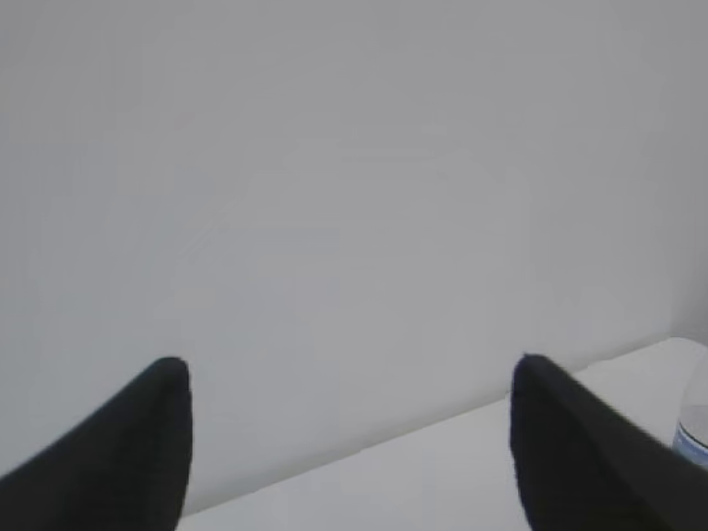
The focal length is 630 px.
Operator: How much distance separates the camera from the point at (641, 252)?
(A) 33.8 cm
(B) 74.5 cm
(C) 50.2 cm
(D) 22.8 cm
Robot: (B)
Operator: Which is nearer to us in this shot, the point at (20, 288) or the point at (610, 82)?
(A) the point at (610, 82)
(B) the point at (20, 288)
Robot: (B)
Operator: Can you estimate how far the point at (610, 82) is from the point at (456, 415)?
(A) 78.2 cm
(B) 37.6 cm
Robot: (B)
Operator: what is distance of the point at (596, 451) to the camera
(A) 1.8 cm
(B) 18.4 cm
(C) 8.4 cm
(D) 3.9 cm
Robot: (C)
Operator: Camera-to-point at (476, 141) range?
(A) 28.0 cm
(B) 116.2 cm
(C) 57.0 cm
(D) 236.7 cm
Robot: (C)
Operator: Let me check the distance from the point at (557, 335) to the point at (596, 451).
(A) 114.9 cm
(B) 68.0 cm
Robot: (B)
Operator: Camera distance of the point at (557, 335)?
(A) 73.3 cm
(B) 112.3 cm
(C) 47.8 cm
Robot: (A)
